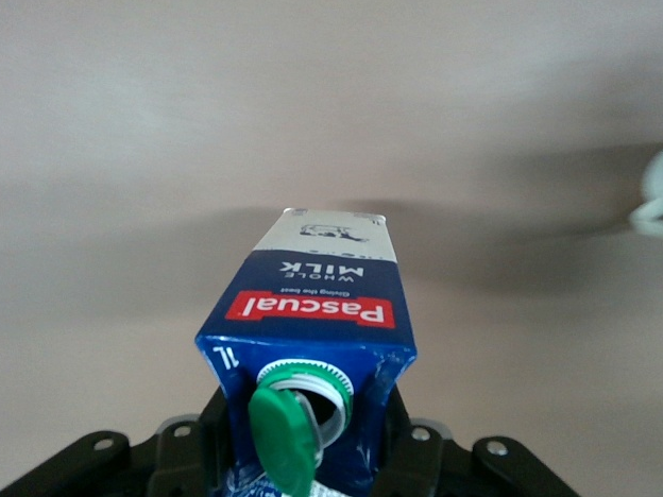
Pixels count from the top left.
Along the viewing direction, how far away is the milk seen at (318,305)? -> 5.3in
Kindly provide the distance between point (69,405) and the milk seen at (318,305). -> 18.7in
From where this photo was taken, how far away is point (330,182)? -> 15.8in
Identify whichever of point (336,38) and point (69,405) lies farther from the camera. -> point (69,405)
